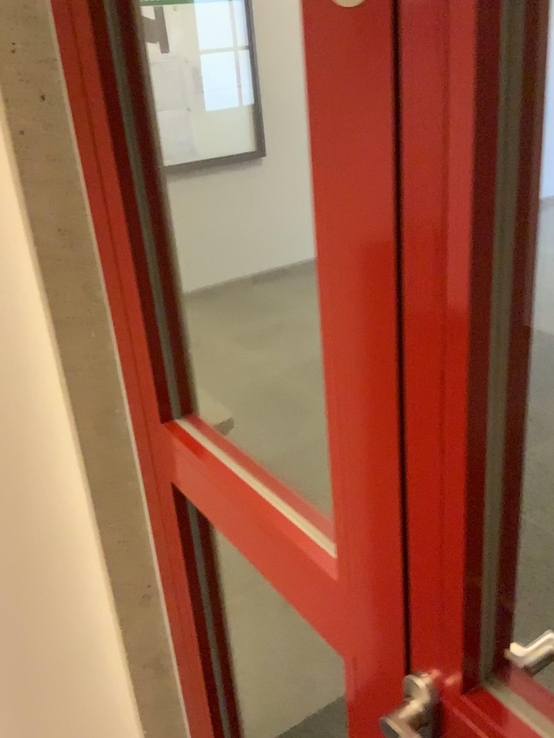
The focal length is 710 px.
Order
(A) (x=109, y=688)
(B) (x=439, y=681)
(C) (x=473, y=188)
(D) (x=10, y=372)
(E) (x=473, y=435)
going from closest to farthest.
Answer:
1. (C) (x=473, y=188)
2. (E) (x=473, y=435)
3. (B) (x=439, y=681)
4. (D) (x=10, y=372)
5. (A) (x=109, y=688)

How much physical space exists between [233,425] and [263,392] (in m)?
0.09

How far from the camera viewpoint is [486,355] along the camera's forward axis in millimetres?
455

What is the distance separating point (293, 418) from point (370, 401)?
3.17ft

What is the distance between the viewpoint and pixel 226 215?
1.27 metres

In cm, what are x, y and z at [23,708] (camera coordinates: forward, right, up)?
(136, -48, -64)

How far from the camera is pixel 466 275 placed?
432mm

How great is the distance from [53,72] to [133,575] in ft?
2.64

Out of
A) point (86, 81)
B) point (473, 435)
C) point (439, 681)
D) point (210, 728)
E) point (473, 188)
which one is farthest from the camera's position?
point (210, 728)

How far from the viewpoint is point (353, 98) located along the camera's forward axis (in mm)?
438

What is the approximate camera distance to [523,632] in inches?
85.0

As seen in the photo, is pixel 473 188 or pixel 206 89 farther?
pixel 206 89

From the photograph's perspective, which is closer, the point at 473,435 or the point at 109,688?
the point at 473,435

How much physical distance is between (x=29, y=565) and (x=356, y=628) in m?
0.81

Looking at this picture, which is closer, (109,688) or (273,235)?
(273,235)

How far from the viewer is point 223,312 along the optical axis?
1.33m

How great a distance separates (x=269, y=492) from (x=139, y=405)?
0.32 m

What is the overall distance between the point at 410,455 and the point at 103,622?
3.60 feet

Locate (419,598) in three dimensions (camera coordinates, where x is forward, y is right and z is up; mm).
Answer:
(525, 105, -168)

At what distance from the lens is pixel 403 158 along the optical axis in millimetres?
400

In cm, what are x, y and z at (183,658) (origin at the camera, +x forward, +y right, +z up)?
(126, -16, -51)

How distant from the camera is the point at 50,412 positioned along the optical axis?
1203 millimetres

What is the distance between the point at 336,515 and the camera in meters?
0.62
